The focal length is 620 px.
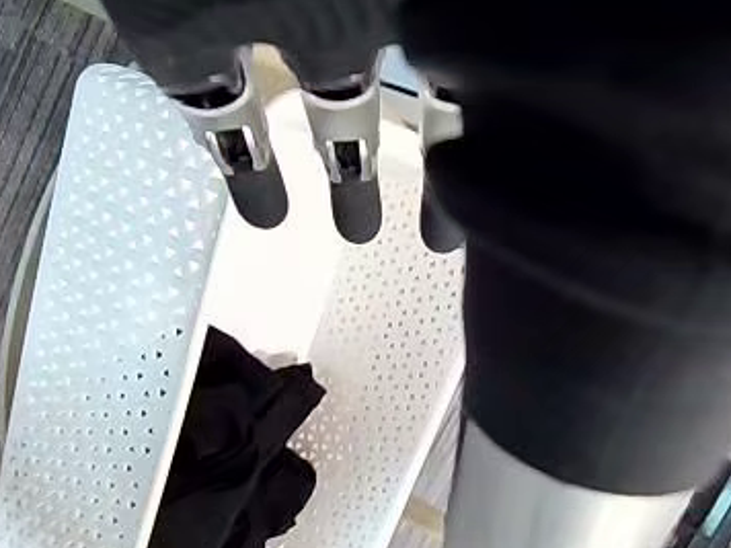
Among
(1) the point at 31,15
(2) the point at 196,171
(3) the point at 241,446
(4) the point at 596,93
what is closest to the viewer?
(4) the point at 596,93

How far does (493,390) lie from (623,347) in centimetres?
1.7

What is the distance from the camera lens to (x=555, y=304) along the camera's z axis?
6.2 cm

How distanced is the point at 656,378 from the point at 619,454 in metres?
0.011

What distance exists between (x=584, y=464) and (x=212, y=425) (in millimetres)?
346

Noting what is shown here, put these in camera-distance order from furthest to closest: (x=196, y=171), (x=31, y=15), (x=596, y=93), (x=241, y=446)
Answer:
(x=31, y=15)
(x=241, y=446)
(x=196, y=171)
(x=596, y=93)

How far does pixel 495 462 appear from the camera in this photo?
0.241ft

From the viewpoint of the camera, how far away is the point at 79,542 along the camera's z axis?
0.317 metres

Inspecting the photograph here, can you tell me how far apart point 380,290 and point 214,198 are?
22.3cm

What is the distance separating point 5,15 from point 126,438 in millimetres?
517

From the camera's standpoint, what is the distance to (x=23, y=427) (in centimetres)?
34.8

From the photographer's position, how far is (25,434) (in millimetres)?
347

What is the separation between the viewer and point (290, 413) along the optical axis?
44.0 centimetres

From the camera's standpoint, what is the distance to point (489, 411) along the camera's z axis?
7.2cm

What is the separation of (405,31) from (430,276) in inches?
15.42

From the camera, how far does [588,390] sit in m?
0.063

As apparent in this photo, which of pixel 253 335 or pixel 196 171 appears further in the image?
pixel 253 335

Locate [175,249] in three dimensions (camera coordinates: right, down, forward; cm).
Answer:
(-8.1, -0.9, 27.8)

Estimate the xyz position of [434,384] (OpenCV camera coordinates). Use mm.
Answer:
(51, 83, 452)

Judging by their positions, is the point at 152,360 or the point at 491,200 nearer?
the point at 491,200

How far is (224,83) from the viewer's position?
0.104m

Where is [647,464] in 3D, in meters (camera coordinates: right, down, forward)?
(0.031, 0.021, 0.064)

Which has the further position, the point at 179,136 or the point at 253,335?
the point at 253,335
